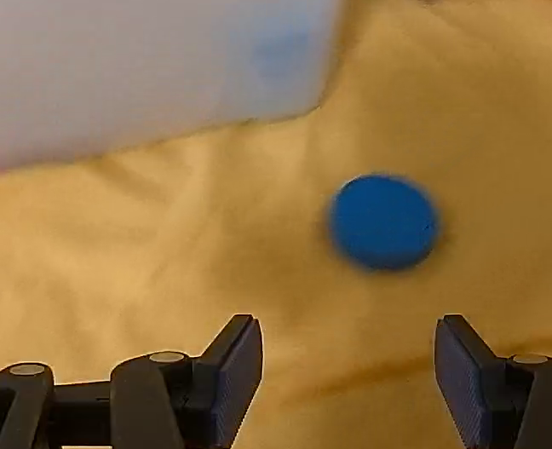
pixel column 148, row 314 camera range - 21 centimeters.
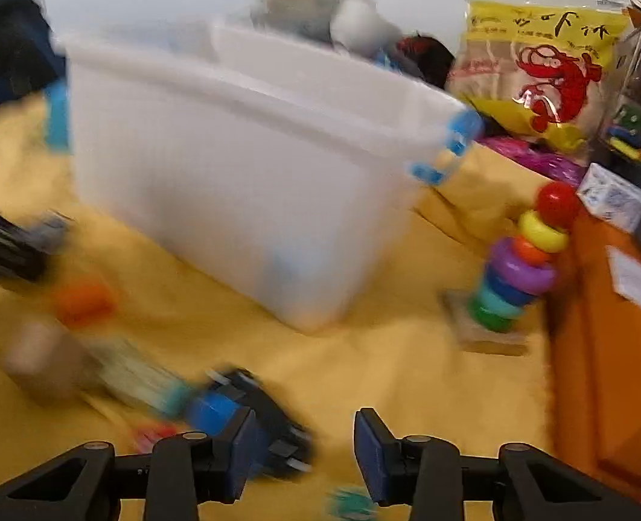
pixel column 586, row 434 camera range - 22 centimeters.
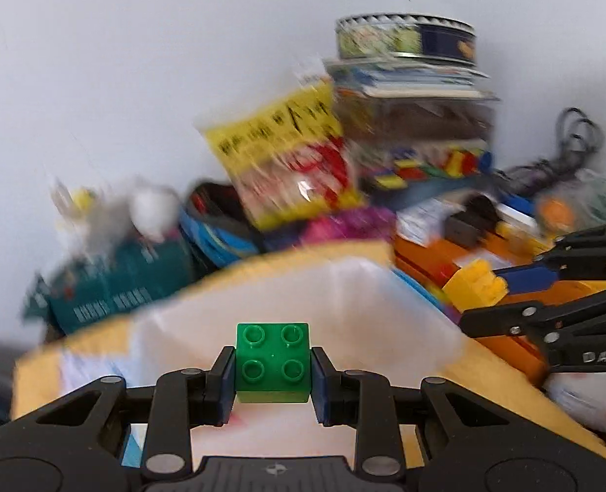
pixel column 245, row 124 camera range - 67 centimeters.
